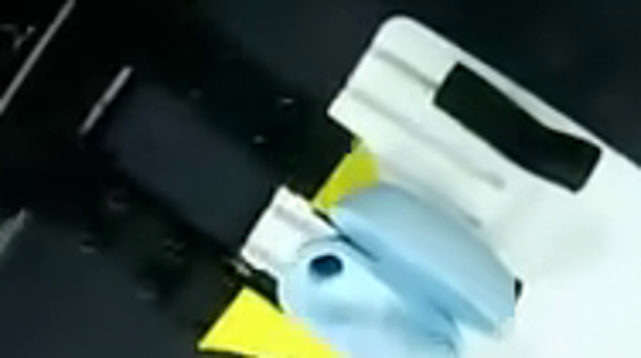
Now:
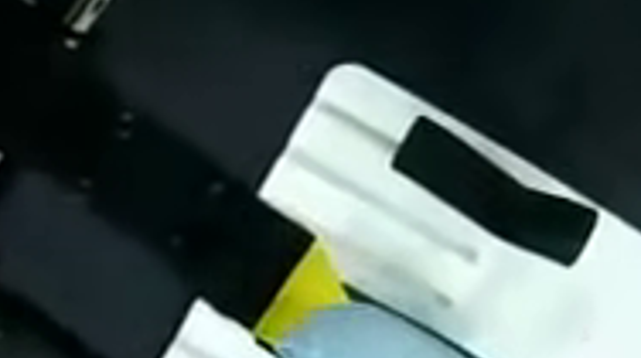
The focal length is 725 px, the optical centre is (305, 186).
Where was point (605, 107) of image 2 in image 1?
[620, 63]
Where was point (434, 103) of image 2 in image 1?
[471, 52]
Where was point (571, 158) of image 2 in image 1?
[588, 104]
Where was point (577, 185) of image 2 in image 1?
[592, 128]
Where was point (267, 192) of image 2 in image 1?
[334, 112]
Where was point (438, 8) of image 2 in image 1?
out of view
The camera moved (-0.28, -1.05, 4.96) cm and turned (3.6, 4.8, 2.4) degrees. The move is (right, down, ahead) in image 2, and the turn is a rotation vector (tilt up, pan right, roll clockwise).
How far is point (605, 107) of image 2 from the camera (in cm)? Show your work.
In image 1: (620, 63)
Lens distortion: too large to triangulate
Depth by eye ≈ 25.9 cm
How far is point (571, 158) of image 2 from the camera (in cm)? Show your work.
In image 1: (588, 104)
Lens distortion: too large to triangulate
Depth by eye ≈ 25.8 cm
